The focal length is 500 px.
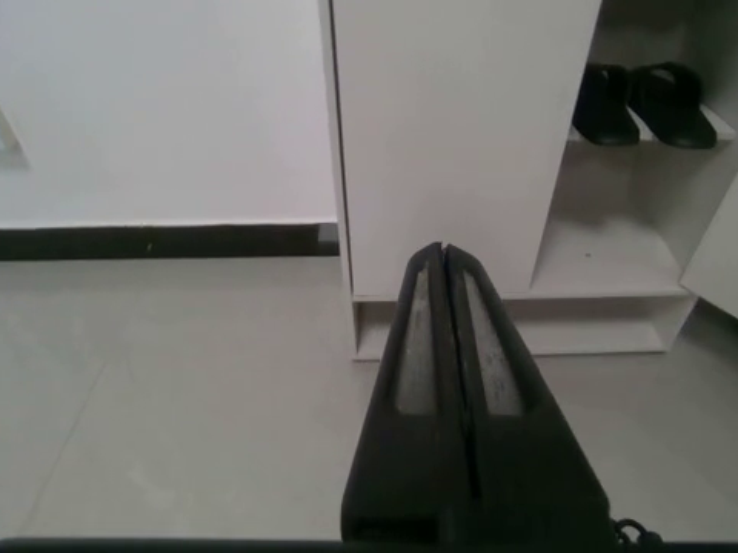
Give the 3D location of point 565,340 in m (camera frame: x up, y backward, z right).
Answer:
(-0.117, -0.893, 0.360)

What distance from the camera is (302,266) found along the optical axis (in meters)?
1.066

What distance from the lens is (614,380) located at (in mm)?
858

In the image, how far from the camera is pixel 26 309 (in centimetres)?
101.5

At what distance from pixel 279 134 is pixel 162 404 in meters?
0.511

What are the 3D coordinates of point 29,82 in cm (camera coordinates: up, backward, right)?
(32.3, -86.6, -56.1)

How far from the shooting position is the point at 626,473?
0.740 metres

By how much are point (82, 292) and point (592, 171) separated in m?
1.043

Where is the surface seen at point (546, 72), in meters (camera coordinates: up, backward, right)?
(0.227, -0.545, 0.198)

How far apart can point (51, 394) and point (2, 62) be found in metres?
0.550

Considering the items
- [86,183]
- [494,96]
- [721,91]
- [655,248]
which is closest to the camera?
[494,96]

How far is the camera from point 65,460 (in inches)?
31.50

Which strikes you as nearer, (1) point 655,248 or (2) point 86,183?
(1) point 655,248

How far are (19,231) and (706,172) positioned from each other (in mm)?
1267

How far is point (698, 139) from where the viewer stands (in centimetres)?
64.0

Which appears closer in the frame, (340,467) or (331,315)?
(340,467)

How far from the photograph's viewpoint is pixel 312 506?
0.734 m

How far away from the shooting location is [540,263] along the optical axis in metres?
0.830

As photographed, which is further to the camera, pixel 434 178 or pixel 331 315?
pixel 331 315

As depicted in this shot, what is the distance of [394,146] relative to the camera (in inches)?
23.62

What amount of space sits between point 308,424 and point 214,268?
1.399 feet

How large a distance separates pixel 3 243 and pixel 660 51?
4.294 ft

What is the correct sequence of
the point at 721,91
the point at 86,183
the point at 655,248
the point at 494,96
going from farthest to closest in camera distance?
the point at 86,183 → the point at 655,248 → the point at 721,91 → the point at 494,96
